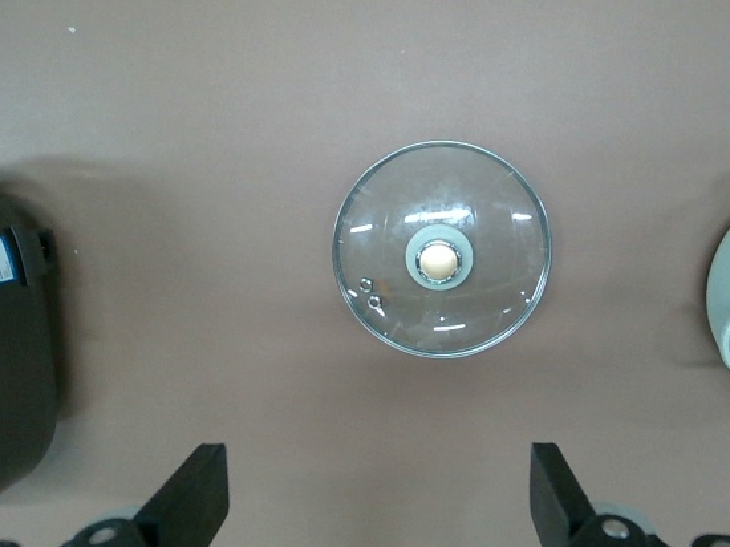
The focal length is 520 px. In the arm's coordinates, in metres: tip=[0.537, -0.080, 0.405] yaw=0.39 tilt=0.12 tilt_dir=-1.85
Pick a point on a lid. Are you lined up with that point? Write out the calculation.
Lid: at (442, 248)
Spot straight below the gripper: (430, 254)
Error right in the picture ≈ 0.013 m
Error up in the picture ≈ 0.005 m
Picture right, in the arm's axes = (cos(yaw), sin(yaw)) = (cos(0.39), sin(0.39)) = (0.925, 0.380)
Picture up, in the arm's axes = (-sin(yaw), cos(yaw)) = (-0.380, 0.925)
Move = error right × picture right + error up × picture up = 0.013 × (0.925, 0.380) + 0.005 × (-0.380, 0.925) = (0.010, 0.010) m
New position = tip + move = (0.537, -0.080) + (0.010, 0.010) = (0.547, -0.070) m
Distance to move = √(0.010² + 0.010²) = 0.014 m
Lined up (within 0.02 m)? 0.014 < 0.02, so yes
